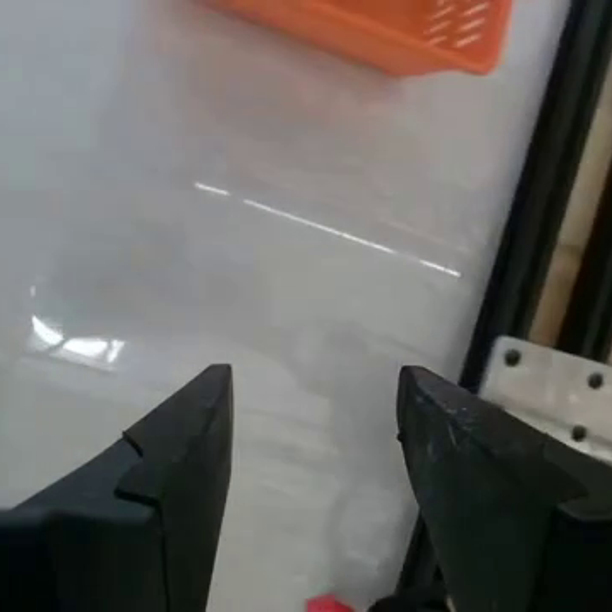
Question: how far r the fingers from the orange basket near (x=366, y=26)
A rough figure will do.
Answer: Approx. 17 cm

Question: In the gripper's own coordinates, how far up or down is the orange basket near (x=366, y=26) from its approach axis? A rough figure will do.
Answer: Up: 8 cm

